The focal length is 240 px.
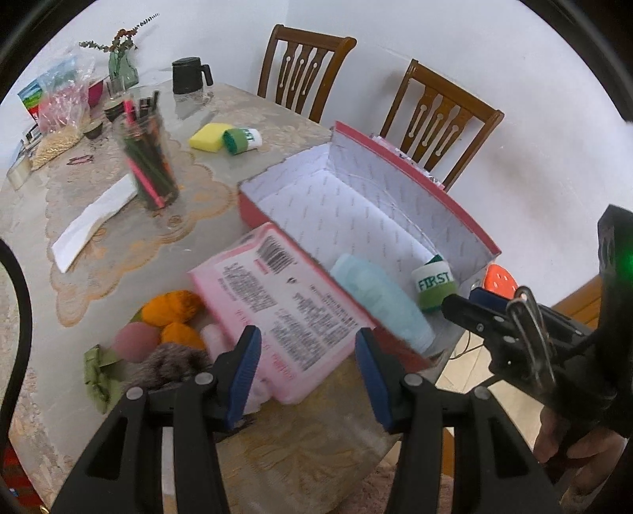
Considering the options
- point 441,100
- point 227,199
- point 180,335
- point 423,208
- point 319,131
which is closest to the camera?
point 180,335

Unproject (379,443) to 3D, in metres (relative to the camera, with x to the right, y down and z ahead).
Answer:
(0.072, 0.172, 0.187)

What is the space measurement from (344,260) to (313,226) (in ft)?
0.226

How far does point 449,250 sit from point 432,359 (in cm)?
16.2

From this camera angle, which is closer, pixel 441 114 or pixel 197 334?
pixel 197 334

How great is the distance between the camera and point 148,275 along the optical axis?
0.768ft

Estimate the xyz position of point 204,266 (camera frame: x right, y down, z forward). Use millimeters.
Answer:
(-89, -3, 199)

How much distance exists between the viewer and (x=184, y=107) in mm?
441

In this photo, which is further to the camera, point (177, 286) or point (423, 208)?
point (423, 208)

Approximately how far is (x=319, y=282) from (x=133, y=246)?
0.235m

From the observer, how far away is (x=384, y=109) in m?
0.908

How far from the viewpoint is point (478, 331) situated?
122 mm

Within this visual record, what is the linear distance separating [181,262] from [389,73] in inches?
44.45

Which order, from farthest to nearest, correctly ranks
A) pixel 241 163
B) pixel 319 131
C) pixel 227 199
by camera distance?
pixel 319 131 → pixel 241 163 → pixel 227 199

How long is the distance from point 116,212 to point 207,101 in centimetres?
40.0

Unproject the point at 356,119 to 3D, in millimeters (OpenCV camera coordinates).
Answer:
(252, -757, 1034)

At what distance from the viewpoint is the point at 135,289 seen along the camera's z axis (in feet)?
0.731

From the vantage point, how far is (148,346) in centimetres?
17.3

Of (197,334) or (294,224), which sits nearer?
(197,334)

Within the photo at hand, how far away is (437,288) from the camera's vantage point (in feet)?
0.770

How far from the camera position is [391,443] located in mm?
187

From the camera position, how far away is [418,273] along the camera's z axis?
9.91 inches

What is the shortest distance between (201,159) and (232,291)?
0.892 feet
